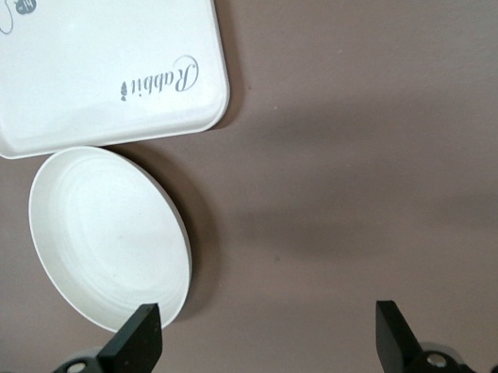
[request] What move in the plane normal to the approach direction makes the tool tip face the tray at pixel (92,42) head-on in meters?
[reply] Left 0.163m and up 0.158m
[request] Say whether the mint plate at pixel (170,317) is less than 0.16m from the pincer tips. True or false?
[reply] Not found
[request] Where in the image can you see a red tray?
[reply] No red tray in view
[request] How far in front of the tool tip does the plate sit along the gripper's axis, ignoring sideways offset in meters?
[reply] Approximately 0.219m
